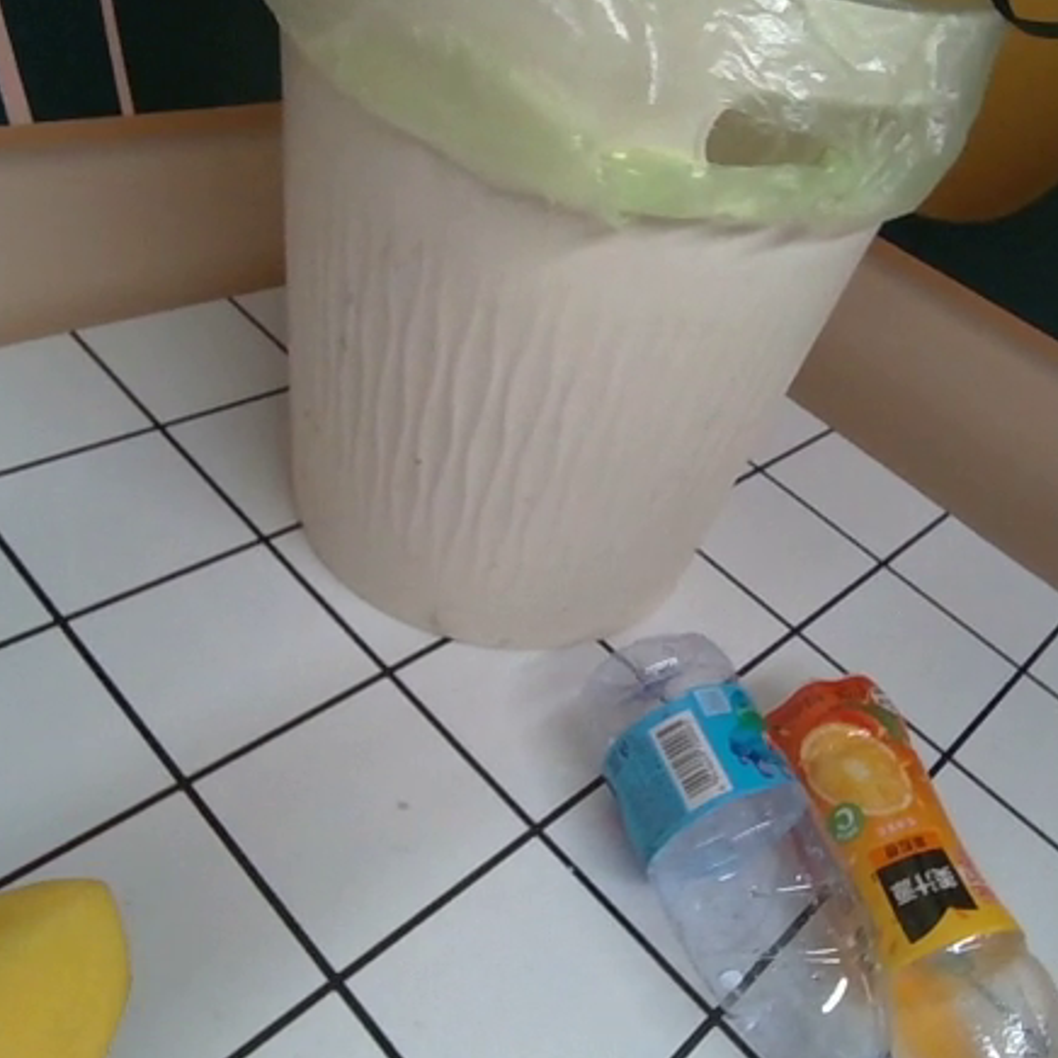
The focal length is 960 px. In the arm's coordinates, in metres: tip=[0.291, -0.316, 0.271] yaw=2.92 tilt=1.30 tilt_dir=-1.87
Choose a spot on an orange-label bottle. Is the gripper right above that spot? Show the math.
Orange-label bottle: at (838, 731)
Spot straight below the gripper: below the image
Error right in the image ~ 0.161 m
Error up in the image ~ 0.209 m
Image right, in the arm's axes = (cos(yaw), sin(yaw)) = (cos(2.92), sin(2.92)) = (-0.976, 0.220)
Image up, in the arm's axes = (-sin(yaw), cos(yaw)) = (-0.220, -0.976)
Move = error right * image right + error up * image up = 0.161 * (-0.976, 0.220) + 0.209 * (-0.220, -0.976) = (-0.203, -0.169) m
Goal = tip + move = (0.291, -0.316) + (-0.203, -0.169) = (0.088, -0.485) m
Length of the move = sqrt((-0.203)**2 + (-0.169)**2) = 0.264 m
Lined up (within 0.02 m)? 0.264 >= 0.02, so no
